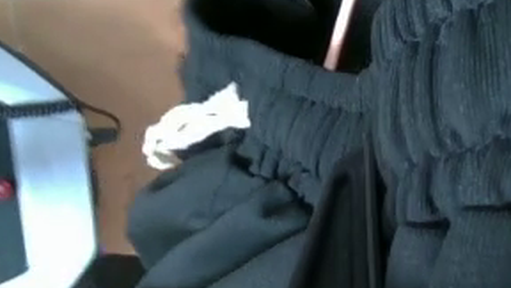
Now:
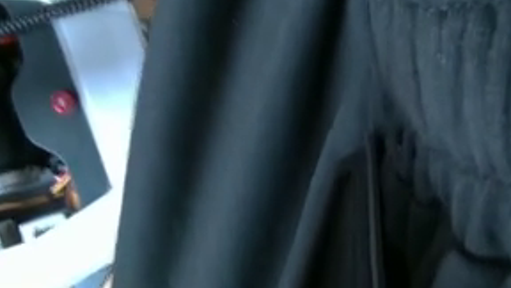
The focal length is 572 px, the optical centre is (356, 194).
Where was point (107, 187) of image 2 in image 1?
[24, 268]
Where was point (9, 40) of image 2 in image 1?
out of view
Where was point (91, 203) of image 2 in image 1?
[6, 281]
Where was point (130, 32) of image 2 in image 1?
[76, 140]
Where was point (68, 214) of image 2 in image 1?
out of view
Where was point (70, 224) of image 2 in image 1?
out of view
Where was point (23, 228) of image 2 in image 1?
out of view
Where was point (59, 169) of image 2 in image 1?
out of view
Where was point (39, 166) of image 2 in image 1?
out of view
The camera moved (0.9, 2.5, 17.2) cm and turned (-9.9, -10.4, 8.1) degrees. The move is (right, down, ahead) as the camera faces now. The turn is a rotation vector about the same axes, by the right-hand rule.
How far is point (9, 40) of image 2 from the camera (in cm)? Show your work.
Same point in image 1: out of view, so can't triangulate
Depth by eye ~ 74.2 cm
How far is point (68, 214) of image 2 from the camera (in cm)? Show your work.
Same point in image 1: out of view, so can't triangulate
Depth by eye ~ 84.9 cm
